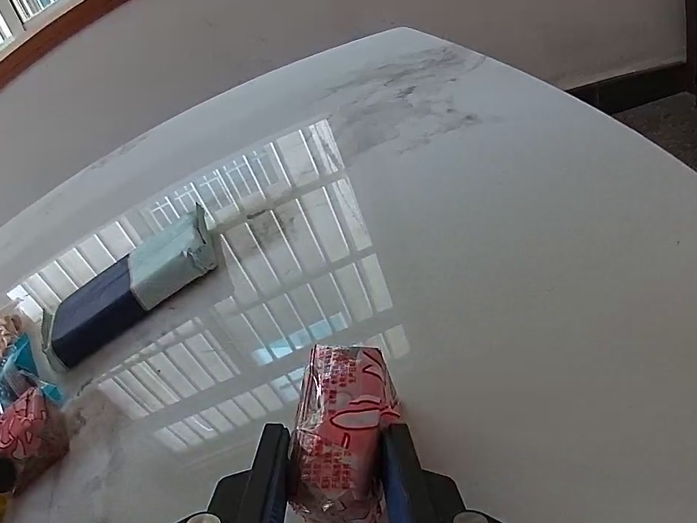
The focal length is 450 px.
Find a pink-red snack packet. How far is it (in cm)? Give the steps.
Pixel: (343, 434)
Opposite edges: (293, 426), (379, 443)
Size in pixels = sqrt((379 - 293)^2 + (443 - 426)^2) = 88 px
Actual size ≈ 2.2 cm
Depth = focal length * actual size / size in pixels = 450 * 2.2 / 88 = 11.3 cm
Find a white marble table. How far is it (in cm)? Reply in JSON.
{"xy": [595, 338], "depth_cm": 13.6}
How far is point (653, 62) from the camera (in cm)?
119.2
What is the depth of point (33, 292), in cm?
32.0
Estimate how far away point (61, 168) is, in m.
1.007
